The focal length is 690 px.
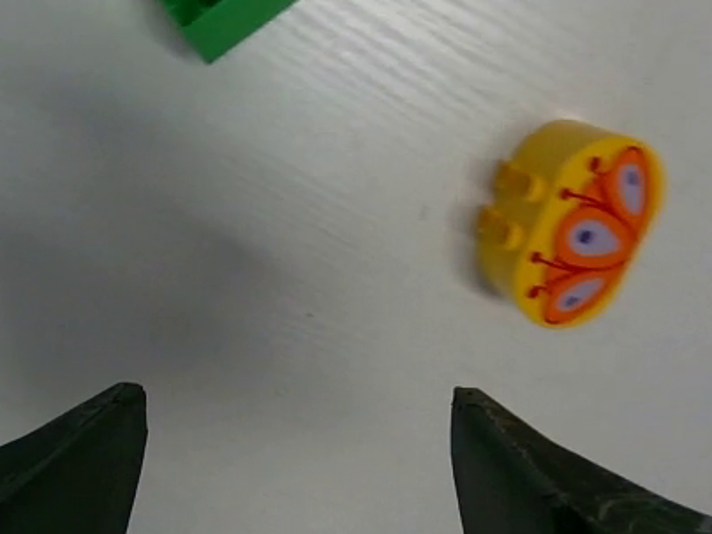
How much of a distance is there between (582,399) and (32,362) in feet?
0.69

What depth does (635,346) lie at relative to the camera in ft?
0.92

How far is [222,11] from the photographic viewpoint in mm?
181

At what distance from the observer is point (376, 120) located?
22.4 cm

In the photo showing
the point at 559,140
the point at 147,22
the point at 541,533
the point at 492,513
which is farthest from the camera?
the point at 559,140

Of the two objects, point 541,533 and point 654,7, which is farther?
point 654,7

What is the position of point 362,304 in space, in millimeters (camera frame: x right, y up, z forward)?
(2, -13, 245)

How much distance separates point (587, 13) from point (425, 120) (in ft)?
0.20

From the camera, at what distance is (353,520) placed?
27.9 centimetres

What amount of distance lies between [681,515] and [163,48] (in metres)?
0.18

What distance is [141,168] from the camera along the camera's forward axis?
8.36 inches

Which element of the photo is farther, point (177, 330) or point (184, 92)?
point (177, 330)

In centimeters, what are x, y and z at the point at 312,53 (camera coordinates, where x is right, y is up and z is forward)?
(-1.3, 6.4, 21.2)

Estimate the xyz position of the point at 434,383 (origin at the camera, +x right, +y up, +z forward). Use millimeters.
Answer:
(30, -45, 264)

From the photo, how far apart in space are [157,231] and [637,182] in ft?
0.49

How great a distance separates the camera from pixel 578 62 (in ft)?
0.76

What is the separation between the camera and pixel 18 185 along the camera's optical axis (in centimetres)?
20.6

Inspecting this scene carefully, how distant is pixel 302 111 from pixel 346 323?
2.95 inches

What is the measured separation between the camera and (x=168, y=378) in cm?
23.8

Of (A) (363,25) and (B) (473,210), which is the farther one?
(B) (473,210)

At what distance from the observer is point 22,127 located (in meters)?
0.20

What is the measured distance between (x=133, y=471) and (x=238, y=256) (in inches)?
4.11

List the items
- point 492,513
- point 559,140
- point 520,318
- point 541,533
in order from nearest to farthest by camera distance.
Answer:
point 541,533, point 492,513, point 559,140, point 520,318
